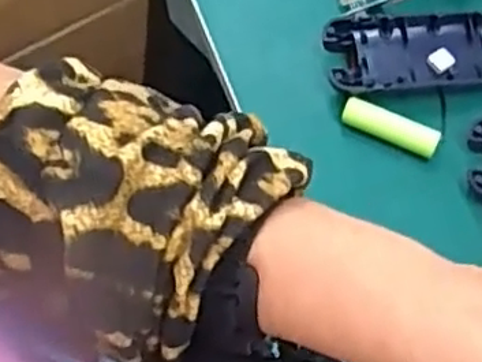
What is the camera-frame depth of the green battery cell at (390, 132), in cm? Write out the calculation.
Opposite edges: (342, 108), (438, 147)
True span across the line of sight ≈ 5.2 cm
Apparent span = √((438 − 342)² + (147 − 108)²) = 104 px
Focal length ≈ 780 px
Distance = focal length × true span / apparent span = 780 × 5.2 / 104 = 39.0 cm
